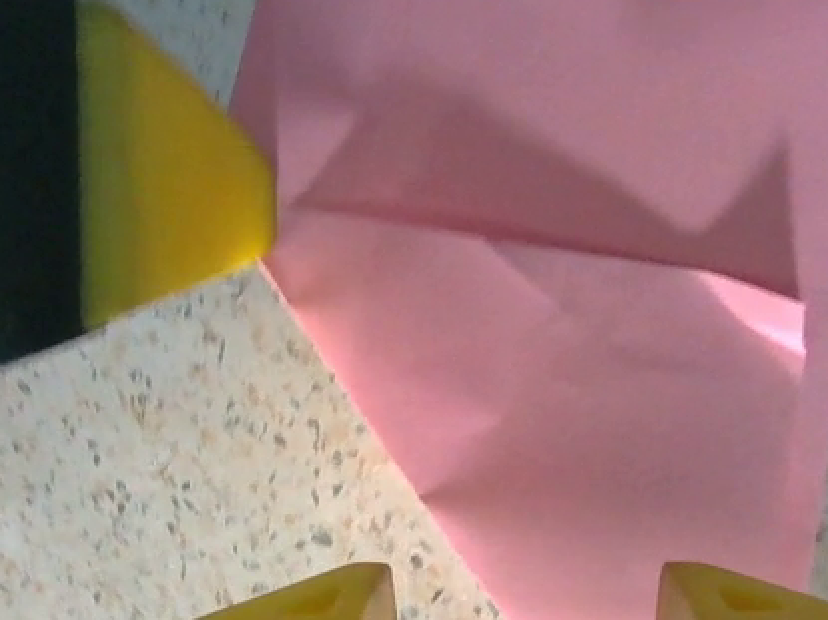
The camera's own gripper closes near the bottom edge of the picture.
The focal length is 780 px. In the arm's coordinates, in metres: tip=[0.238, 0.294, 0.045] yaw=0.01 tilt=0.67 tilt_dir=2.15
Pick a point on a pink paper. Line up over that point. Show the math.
Pink paper: pixel (565, 70)
Going straight down, the gripper lands at: (609, 547)
Offset right in the image ≈ -0.005 m
Offset up in the image ≈ 0.079 m
Image right, in the arm's axes = (cos(yaw), sin(yaw)) = (cos(0.01), sin(0.01)) = (1.000, 0.010)
Image up, in the arm's axes = (-sin(yaw), cos(yaw)) = (-0.010, 1.000)
Move = offset right × image right + offset up × image up = -0.005 × (1.000, 0.010) + 0.079 × (-0.010, 1.000) = (-0.006, 0.079) m
Target = tip + move = (0.238, 0.294) + (-0.006, 0.079) = (0.232, 0.373) m
Distance to move = √((-0.006)² + 0.079²) = 0.079 m
Lined up already (within 0.02 m)? 0.079 ≥ 0.02, so no
